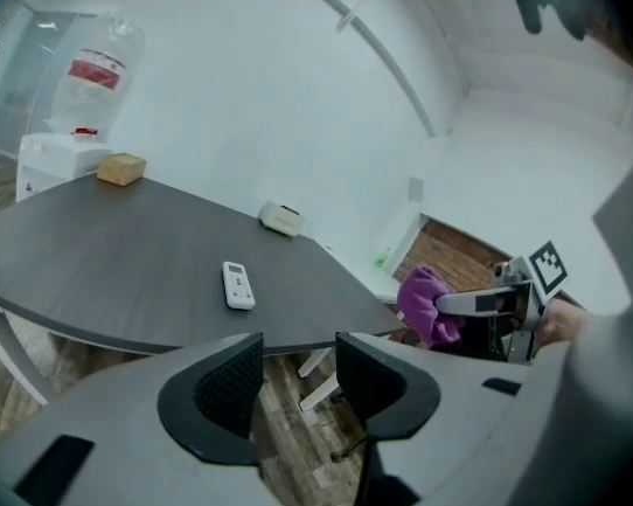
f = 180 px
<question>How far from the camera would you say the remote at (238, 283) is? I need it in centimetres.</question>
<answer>31.6 centimetres.</answer>
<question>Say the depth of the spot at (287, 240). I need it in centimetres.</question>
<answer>87.5 centimetres.</answer>
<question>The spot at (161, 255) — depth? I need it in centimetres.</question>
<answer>27.2 centimetres.</answer>
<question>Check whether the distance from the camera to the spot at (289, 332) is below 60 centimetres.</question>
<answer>Yes.</answer>
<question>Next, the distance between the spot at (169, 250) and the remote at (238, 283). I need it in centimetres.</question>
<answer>17.2 centimetres.</answer>
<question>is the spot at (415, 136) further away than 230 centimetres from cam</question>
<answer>No.</answer>
